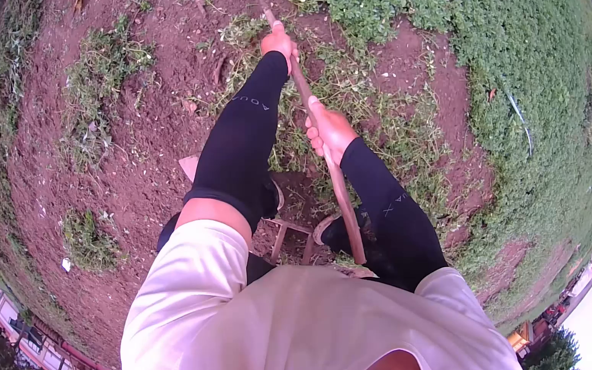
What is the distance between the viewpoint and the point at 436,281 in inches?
10.13

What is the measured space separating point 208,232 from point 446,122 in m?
0.856

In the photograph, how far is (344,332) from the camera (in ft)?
0.594

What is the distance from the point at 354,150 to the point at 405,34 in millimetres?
523

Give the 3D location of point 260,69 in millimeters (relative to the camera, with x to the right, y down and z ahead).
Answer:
(-60, -190, 351)

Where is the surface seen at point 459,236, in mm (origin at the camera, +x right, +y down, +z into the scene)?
(874, 286, 1014)

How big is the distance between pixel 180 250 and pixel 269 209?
19.22 inches

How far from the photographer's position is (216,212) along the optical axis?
0.672 feet

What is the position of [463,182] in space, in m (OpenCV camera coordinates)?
(0.730, -0.004, 0.829)

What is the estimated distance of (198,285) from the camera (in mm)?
162

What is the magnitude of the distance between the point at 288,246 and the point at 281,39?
0.709m

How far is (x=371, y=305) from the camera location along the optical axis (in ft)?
0.763

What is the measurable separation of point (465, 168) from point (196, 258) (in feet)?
3.384

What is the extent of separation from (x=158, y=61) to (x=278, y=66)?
465 mm

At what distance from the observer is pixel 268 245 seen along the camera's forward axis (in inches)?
34.14

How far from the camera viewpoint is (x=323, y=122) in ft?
1.233

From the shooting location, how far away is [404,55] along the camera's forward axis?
592 mm

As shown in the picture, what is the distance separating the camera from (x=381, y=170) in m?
0.345
